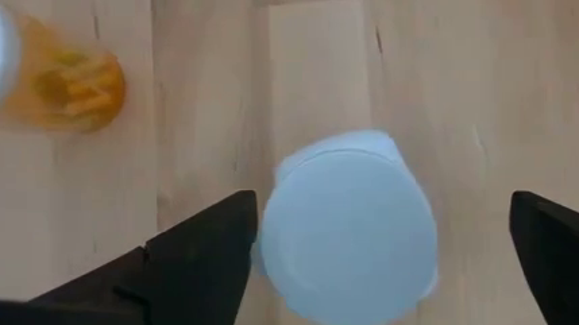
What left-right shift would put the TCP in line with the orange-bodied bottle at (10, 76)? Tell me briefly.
My estimate is 10.9 centimeters left.
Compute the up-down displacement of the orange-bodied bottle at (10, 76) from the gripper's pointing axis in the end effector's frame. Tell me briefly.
Roughly 2.6 centimeters up.
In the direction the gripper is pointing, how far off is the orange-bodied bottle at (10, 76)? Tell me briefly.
About 2.8 centimeters along the axis.
